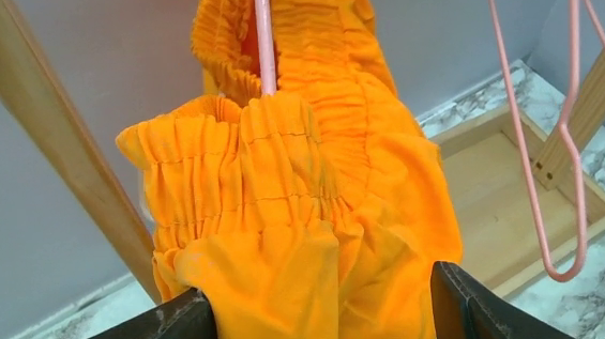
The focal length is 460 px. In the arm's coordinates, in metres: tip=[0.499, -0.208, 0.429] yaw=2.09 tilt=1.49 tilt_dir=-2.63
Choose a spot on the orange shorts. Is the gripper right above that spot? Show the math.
Orange shorts: pixel (313, 210)
Spot straight below the gripper: (341, 272)
Error right in the picture ≈ -0.010 m
Error up in the picture ≈ 0.007 m
Picture right, in the arm's axes = (cos(yaw), sin(yaw)) = (cos(2.09), sin(2.09)) = (-0.496, 0.868)
Picture up, in the arm's axes = (-sin(yaw), cos(yaw)) = (-0.868, -0.496)
Move = error right × picture right + error up × picture up = -0.010 × (-0.496, 0.868) + 0.007 × (-0.868, -0.496) = (-0.001, -0.012) m
Goal = tip + move = (0.499, -0.208) + (-0.001, -0.012) = (0.498, -0.220) m
Length of the move = √((-0.001)² + (-0.012)²) = 0.012 m
Lined up (within 0.02 m)? 0.012 < 0.02, so yes
